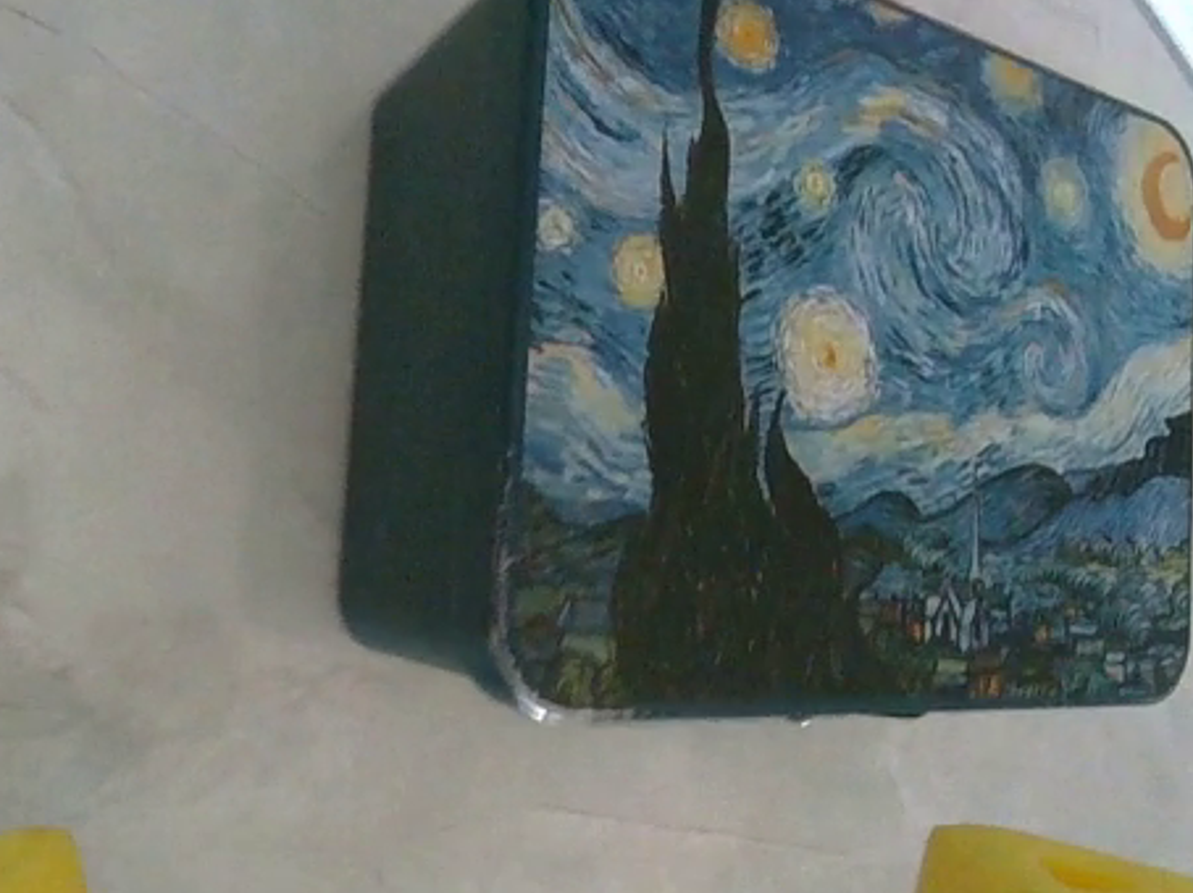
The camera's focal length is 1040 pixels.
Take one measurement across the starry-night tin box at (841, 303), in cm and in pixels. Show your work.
Actual size ~ 18.1 cm
Opposite edges: (364, 298), (1192, 308)
Size in pixels = sqrt((1192 - 364)**2 + (308 - 298)**2) = 828 px
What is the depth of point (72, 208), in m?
0.190
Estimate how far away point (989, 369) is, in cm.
19.5
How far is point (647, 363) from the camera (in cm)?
15.8
